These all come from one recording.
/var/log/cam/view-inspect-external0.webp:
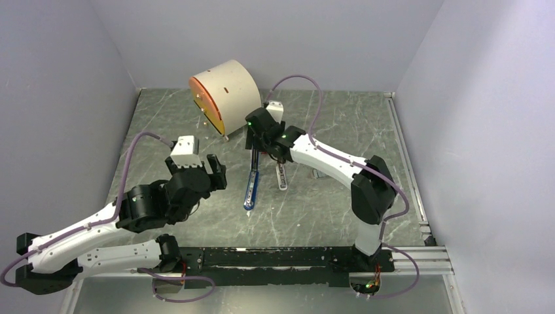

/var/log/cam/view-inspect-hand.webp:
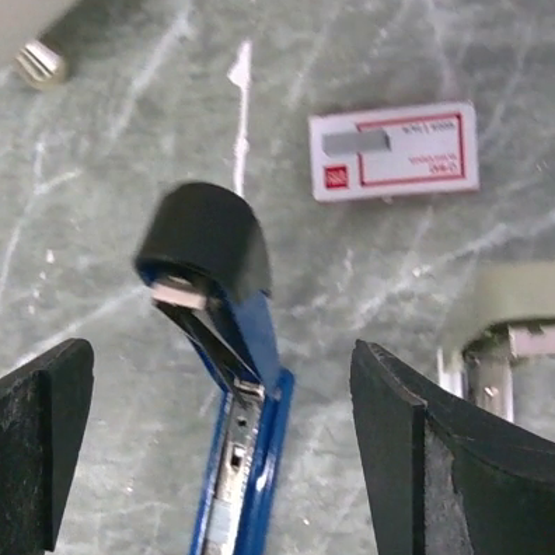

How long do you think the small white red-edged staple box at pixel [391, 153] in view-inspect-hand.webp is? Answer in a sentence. That's around 69 mm.
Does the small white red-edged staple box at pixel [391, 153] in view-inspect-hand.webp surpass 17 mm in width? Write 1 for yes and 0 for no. 1
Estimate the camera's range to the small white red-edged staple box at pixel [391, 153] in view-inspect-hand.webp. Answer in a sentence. The small white red-edged staple box at pixel [391, 153] in view-inspect-hand.webp sits about 258 mm away.
